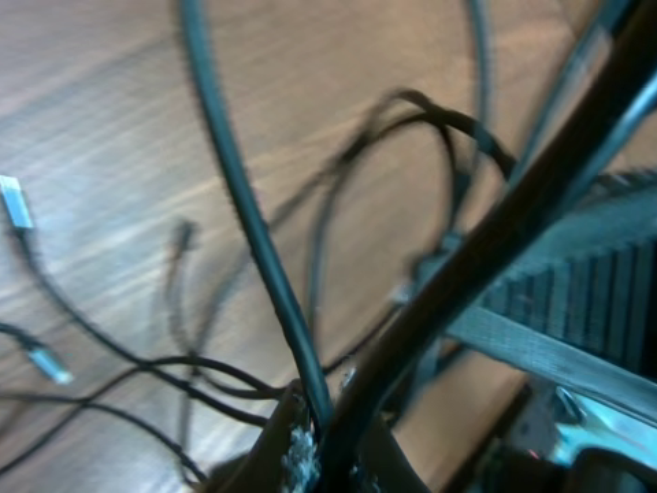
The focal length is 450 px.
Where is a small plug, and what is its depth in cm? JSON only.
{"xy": [41, 356], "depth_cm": 28.2}
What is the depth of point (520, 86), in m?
0.60
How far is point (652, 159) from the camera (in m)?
0.70
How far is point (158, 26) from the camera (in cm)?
34.9
